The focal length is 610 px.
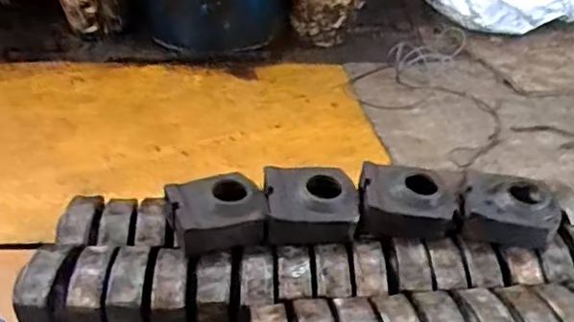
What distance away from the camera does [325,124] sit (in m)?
2.08

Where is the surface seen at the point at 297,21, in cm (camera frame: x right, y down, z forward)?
(4.2, -58.9, 258.8)

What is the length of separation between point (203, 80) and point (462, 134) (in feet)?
3.24

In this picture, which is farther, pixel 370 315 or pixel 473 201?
pixel 473 201

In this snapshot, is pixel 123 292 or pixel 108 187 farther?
pixel 108 187

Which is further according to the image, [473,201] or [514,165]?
[514,165]

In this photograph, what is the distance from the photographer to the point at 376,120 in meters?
2.25

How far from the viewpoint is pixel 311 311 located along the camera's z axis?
112.1 centimetres

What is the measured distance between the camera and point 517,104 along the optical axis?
2306mm

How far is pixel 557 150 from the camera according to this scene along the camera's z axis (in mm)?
2039

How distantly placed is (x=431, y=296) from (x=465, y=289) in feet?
0.30

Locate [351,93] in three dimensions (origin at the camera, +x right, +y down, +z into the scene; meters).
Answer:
(0.242, -0.252, 2.288)

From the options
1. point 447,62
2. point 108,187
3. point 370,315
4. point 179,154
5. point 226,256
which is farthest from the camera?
point 447,62

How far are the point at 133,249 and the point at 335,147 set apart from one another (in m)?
0.89

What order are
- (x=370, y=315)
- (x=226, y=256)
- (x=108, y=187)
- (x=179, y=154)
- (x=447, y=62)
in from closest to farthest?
(x=370, y=315), (x=226, y=256), (x=108, y=187), (x=179, y=154), (x=447, y=62)

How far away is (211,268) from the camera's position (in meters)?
1.21

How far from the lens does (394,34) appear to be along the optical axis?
2885mm

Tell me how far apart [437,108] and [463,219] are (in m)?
1.06

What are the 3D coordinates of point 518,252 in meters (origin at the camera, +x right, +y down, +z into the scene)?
(0.471, 0.186, 1.248)

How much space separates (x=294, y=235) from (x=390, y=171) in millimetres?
273

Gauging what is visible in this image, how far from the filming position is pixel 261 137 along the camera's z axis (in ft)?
6.60

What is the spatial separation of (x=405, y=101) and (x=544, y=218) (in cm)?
108.5

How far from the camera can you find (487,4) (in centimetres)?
273.7
